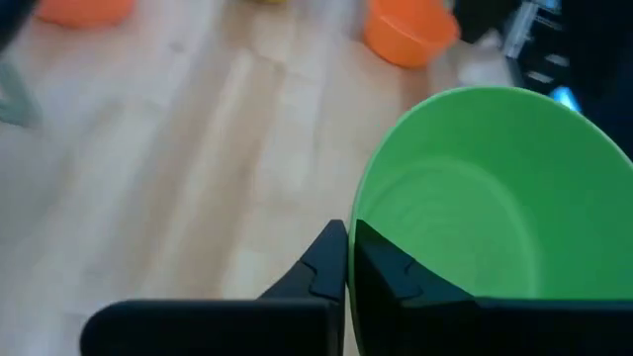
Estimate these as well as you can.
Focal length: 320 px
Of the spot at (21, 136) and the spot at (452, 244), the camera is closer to the spot at (452, 244).
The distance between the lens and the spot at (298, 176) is 272 mm.
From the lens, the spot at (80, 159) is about 223 mm away.
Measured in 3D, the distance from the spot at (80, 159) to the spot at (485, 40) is 549 mm.
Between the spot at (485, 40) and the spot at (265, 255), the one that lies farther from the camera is the spot at (485, 40).
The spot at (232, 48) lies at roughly 319 mm from the camera.
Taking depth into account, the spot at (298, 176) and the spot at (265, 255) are 74 mm apart.
